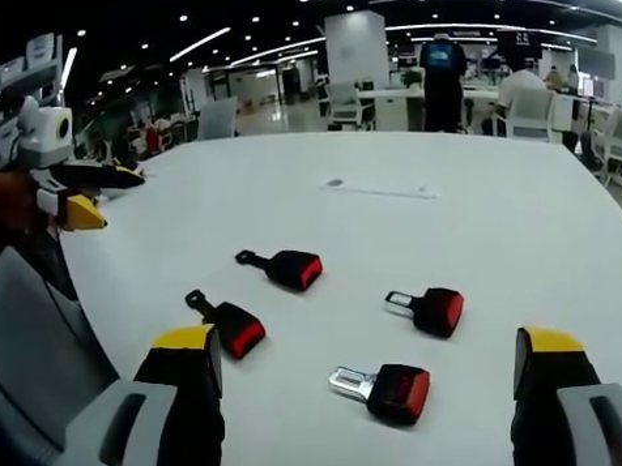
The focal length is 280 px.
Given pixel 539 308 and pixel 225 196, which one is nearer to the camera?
pixel 539 308

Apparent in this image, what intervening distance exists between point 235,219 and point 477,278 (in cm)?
50.2

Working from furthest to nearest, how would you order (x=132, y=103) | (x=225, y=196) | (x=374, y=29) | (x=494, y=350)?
(x=132, y=103) > (x=374, y=29) > (x=225, y=196) > (x=494, y=350)

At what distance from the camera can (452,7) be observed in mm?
3885

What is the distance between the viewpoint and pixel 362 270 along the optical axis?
394mm

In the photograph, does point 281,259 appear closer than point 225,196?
Yes

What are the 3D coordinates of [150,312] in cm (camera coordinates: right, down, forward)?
(-26.1, 13.0, 37.8)

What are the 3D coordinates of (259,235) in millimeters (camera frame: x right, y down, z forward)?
(-101, 6, 536)

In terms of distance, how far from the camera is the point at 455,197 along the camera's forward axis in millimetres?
542

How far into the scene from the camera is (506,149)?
80.6 centimetres

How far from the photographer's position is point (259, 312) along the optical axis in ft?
1.168

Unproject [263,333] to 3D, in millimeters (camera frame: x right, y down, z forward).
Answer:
(-59, 119, 310)

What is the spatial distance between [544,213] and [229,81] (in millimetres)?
7376

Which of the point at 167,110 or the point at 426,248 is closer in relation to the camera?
the point at 426,248

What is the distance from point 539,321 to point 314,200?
1.702 ft

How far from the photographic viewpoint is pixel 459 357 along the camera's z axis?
0.238 meters

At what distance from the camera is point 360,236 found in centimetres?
47.5

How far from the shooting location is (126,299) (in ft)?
1.348

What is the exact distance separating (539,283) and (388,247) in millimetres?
245

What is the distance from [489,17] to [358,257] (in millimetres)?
7130

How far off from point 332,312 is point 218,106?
71.47 inches

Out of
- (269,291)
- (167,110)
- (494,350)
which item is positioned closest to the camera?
(494,350)

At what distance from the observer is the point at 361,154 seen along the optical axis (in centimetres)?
92.7
